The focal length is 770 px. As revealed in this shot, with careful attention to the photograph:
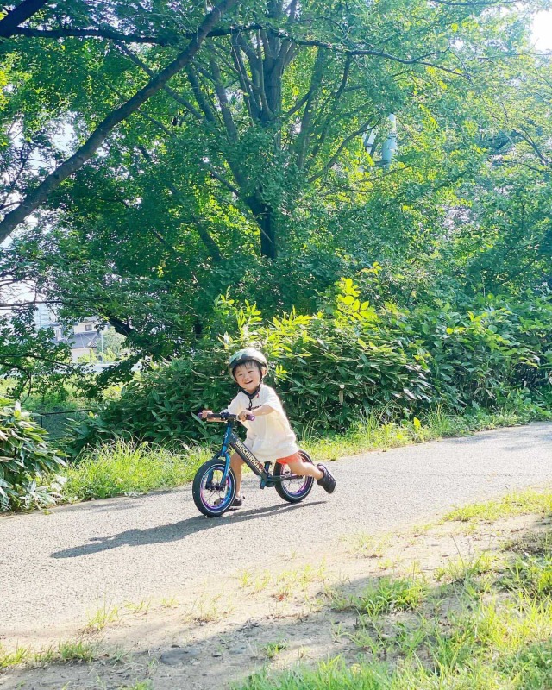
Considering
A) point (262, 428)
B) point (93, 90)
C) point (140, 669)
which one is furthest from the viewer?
point (93, 90)

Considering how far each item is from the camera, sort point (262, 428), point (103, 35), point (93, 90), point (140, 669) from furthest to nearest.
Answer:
point (93, 90)
point (103, 35)
point (262, 428)
point (140, 669)

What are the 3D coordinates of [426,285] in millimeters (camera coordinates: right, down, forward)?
(2915, -1161, 14914)

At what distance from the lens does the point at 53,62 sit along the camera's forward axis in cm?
1689

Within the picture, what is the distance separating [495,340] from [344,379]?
353cm

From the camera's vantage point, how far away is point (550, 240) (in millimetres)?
17938

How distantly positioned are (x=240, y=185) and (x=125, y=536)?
12867 mm

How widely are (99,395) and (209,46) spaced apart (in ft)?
26.6

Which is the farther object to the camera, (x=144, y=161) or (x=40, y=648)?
(x=144, y=161)

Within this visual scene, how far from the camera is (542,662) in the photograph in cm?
282

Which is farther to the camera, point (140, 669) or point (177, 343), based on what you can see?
point (177, 343)

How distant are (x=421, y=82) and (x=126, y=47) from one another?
23.4 feet

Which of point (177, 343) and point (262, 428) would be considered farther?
point (177, 343)

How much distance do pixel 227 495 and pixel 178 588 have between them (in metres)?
1.91

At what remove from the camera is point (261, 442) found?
6234mm

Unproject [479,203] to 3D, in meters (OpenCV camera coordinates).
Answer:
(5.45, -3.81, 20.66)

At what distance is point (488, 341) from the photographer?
12.7m

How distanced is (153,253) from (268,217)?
9.30 ft

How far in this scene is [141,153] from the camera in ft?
62.2

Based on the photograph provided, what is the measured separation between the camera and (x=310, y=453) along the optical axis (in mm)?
8656

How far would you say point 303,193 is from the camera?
16.9 m

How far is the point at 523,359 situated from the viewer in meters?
12.9

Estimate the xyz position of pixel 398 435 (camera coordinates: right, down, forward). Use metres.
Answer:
(1.54, 1.15, 9.73)
